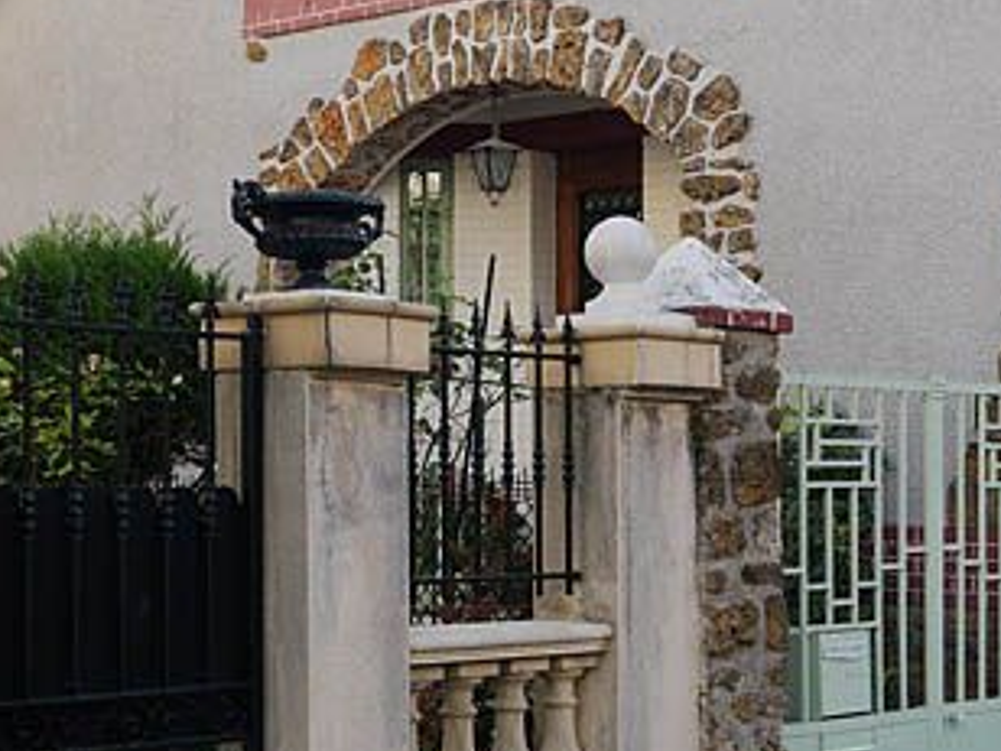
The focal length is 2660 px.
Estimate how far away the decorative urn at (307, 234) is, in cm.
662.9
